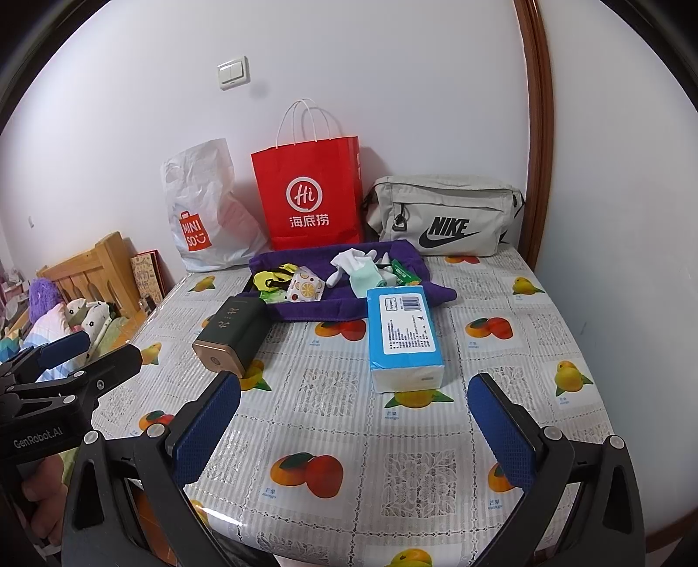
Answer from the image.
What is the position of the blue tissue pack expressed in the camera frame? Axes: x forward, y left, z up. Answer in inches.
(13.5, -2.5, -1.8)
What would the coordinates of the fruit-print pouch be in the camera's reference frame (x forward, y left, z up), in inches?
(19.1, 3.5, 0.7)
